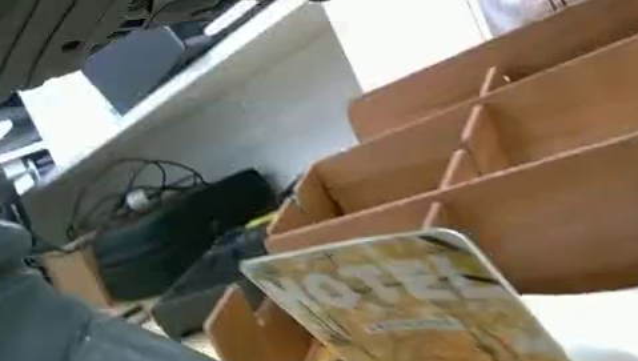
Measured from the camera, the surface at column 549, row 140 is 20 cm away.
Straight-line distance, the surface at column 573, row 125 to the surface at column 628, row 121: 2 cm.
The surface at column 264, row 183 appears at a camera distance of 84 cm.
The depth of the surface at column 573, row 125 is 20 cm.
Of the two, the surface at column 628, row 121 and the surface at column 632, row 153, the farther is the surface at column 628, row 121.
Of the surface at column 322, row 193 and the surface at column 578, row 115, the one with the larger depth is the surface at column 322, row 193.
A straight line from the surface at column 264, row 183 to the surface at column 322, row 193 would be 56 cm long.
